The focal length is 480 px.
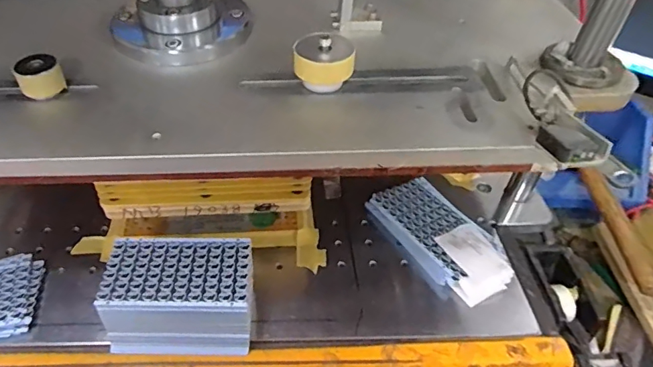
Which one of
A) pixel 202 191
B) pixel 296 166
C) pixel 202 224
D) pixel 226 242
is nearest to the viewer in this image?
pixel 296 166

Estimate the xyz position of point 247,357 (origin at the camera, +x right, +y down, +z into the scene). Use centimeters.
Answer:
(-6.6, 14.3, 38.6)

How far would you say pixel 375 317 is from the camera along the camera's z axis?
42.6cm

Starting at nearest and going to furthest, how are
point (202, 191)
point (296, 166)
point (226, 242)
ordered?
1. point (296, 166)
2. point (226, 242)
3. point (202, 191)

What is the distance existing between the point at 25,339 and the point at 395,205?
0.369m

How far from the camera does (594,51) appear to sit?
419mm

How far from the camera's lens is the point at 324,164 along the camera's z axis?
0.349 metres

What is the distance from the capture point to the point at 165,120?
36.0 centimetres

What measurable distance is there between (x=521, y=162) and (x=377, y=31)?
7.40 inches

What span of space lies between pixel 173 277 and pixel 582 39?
383mm

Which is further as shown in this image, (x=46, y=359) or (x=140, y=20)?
(x=140, y=20)

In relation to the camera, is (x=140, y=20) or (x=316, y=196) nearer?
(x=140, y=20)

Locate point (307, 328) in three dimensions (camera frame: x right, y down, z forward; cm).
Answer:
(-1.8, 12.5, 41.3)

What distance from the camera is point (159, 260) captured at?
1.225ft

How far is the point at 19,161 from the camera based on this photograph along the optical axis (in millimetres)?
319

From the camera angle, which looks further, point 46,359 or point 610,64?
point 610,64

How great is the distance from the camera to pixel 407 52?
0.445 m

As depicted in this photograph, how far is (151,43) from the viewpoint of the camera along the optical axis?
428 mm

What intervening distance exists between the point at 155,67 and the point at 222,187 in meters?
0.125

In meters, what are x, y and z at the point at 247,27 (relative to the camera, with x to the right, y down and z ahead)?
(-0.078, -0.152, 0.456)

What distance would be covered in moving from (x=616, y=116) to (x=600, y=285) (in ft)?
0.709

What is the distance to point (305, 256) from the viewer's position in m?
0.466

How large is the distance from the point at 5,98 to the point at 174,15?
165mm
